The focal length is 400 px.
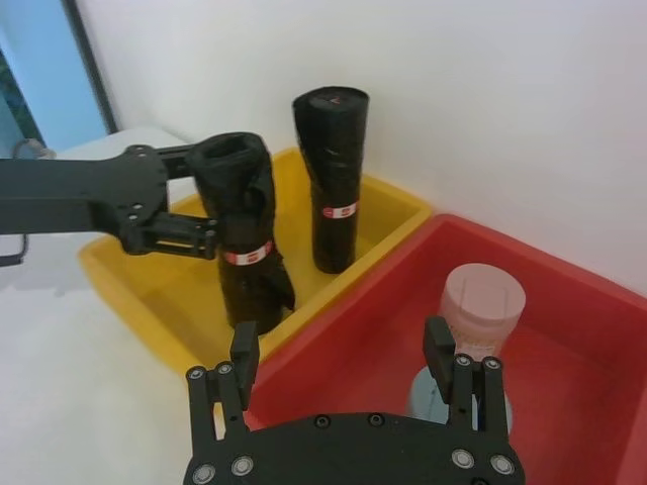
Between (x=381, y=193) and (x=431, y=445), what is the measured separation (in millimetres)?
294

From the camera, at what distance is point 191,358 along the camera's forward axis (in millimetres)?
232

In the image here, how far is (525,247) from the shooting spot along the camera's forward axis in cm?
31.1

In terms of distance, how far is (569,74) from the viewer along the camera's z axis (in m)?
0.241

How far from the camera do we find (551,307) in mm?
305

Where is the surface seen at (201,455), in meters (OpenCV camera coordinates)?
(-0.032, 0.055, 0.101)

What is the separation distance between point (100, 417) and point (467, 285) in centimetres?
27.0

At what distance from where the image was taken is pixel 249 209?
0.800ft

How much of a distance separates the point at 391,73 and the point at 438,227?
13.3 centimetres

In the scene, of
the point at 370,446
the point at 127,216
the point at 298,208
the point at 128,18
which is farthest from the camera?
the point at 128,18

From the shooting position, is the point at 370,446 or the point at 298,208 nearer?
the point at 370,446

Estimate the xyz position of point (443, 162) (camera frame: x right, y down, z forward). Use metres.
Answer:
(0.099, -0.068, 0.333)

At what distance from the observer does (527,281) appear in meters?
0.310

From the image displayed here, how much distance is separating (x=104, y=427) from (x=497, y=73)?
0.365 metres

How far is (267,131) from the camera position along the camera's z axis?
0.472 m

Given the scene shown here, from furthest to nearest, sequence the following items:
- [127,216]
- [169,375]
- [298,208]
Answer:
[298,208], [169,375], [127,216]

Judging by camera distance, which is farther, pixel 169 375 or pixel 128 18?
pixel 128 18

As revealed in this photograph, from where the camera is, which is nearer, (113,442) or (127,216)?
(127,216)

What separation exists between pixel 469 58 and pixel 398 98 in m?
0.068

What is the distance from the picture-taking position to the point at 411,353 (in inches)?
12.27

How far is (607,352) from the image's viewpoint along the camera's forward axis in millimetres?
290

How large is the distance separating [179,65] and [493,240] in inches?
17.75

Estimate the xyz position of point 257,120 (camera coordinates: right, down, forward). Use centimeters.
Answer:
(-8.1, -14.6, 47.4)
